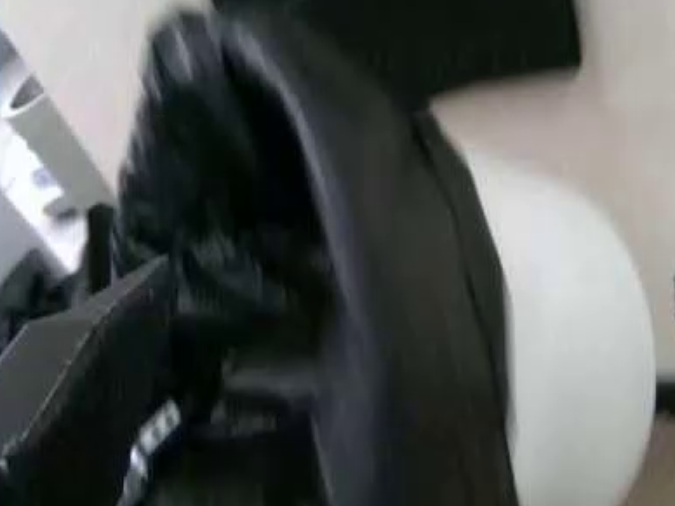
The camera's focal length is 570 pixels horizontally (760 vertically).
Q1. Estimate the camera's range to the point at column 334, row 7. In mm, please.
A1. 510 mm

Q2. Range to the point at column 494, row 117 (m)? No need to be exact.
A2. 0.55 m

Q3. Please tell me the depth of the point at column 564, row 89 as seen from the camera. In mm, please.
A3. 510 mm

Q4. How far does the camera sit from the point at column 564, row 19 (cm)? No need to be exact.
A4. 44 cm

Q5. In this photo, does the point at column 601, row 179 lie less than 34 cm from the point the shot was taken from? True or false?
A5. false

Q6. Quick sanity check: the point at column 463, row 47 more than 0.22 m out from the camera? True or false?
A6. true

